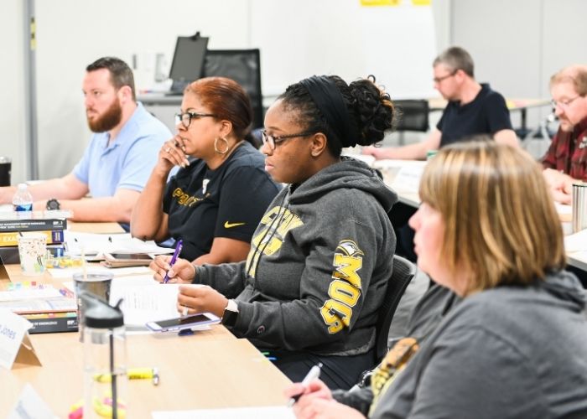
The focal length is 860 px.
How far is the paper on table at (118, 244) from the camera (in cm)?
303.9
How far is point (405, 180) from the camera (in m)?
4.453
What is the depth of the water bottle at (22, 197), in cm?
331.8
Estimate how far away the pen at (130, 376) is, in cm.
168.9
